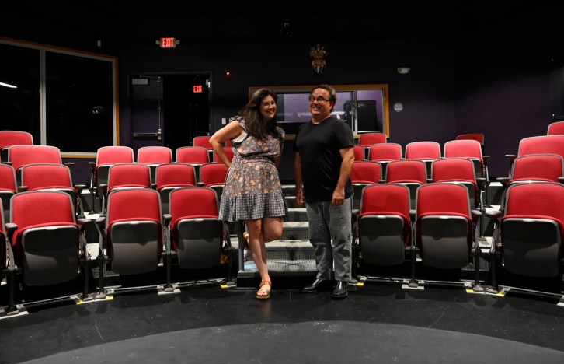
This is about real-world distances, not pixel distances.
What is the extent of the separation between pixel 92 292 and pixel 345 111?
15.8 ft

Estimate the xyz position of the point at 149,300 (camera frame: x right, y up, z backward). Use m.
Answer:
(-0.80, -0.72, -2.43)

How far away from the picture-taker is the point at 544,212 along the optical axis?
7.95ft

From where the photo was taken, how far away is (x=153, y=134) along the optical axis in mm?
6149

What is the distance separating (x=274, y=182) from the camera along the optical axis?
7.63ft

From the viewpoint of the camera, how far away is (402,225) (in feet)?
8.50

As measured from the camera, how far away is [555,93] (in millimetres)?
5013

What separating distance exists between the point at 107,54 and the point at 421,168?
4.93m

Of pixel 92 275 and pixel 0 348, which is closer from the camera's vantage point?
pixel 0 348

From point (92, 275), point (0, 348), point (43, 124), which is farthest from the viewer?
point (43, 124)

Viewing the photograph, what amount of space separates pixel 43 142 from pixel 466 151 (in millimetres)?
5346

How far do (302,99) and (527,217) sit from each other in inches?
193

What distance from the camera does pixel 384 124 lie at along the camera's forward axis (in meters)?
6.15

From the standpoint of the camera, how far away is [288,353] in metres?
1.44

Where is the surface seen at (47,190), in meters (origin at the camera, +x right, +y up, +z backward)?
(-1.49, -0.06, -2.54)

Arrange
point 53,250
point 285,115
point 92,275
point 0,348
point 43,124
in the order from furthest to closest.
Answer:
point 285,115
point 43,124
point 92,275
point 53,250
point 0,348

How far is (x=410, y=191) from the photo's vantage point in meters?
3.27

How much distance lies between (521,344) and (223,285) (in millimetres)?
1781

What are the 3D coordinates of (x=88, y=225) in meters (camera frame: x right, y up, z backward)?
(-1.61, -0.36, -3.33)

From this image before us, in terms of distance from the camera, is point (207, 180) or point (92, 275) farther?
point (207, 180)

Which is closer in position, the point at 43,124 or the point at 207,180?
the point at 207,180

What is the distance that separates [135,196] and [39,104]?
12.4 ft

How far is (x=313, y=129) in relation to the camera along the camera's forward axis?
2.36 metres
